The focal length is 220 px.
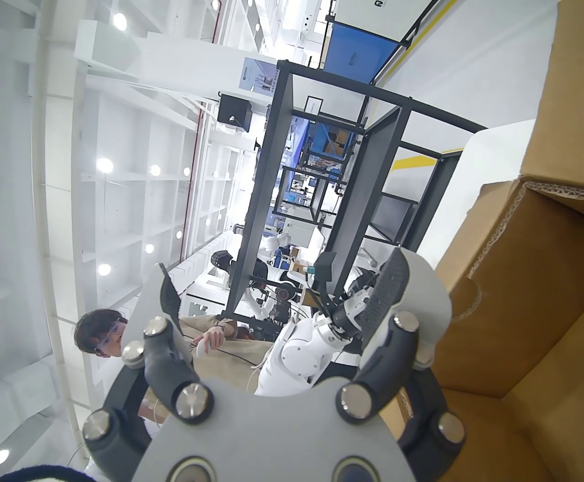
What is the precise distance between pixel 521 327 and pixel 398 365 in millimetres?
239

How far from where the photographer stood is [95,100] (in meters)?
2.817

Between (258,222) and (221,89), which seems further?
(221,89)

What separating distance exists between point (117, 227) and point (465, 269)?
15.512 feet

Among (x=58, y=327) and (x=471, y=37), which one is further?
(x=58, y=327)

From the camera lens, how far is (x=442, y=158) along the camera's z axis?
2.794 ft

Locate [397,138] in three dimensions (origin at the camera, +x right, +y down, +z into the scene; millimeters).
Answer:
(285, -262, 554)

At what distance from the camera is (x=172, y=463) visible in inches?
1.78

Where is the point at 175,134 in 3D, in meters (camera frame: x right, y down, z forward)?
(-2.269, -2.144, 4.374)

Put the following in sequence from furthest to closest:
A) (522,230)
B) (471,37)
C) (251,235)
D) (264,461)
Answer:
(471,37), (251,235), (522,230), (264,461)

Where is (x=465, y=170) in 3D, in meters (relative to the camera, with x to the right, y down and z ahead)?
(0.372, -0.145, 0.436)

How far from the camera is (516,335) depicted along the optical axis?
199mm

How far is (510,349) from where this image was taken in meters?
0.207

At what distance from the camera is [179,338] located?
0.077m

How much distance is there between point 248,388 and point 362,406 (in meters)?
0.878

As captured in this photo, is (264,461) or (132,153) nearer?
(264,461)

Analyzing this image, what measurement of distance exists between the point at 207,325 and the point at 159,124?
4.404 metres

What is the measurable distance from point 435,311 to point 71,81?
4.027m

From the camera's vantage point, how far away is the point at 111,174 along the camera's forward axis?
334.7cm

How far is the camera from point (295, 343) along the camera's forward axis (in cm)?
40.5

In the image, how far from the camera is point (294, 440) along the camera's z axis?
2.01 inches

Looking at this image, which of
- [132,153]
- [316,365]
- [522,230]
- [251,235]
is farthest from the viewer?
[132,153]

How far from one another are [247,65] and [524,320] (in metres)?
3.659
